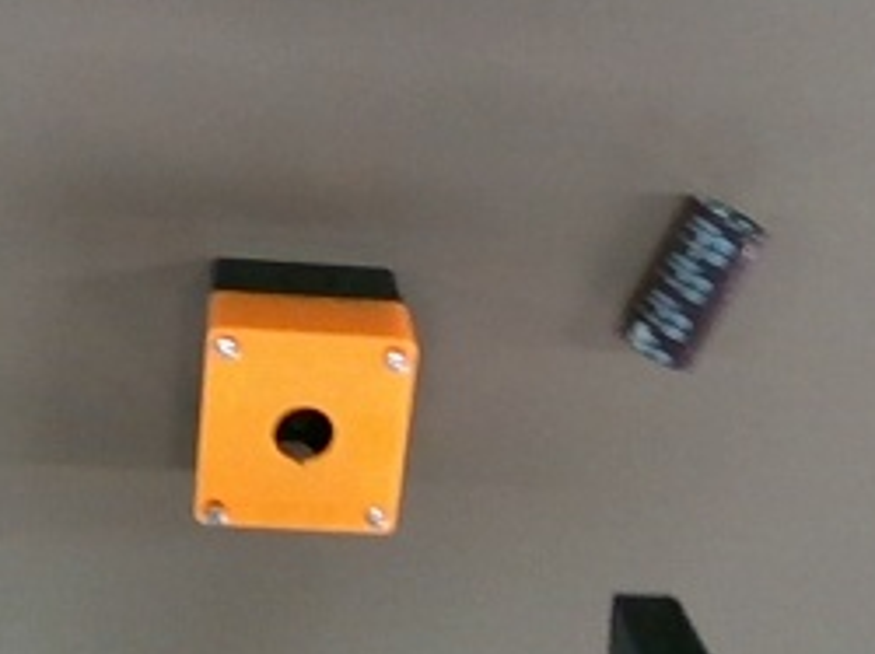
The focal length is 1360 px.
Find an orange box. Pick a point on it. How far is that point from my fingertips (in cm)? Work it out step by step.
Where the fingertips would meet: at (224, 627), depth ≈ 16.4 cm
Orange box: at (309, 340), depth ≈ 46.6 cm
Forward = object depth - fingertip depth = 46.6 - 16.4 = 30.2 cm
Right of the fingertips ≈ 1.0 cm
Down from the fingertips ≈ 1.1 cm
Distance = sqrt(forward^2 + right^2 + down^2) = sqrt(30.2^2 + 1.0^2 + 1.1^2) = 30.2 cm
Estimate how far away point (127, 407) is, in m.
0.540
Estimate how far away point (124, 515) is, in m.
0.555
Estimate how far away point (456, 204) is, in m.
0.520
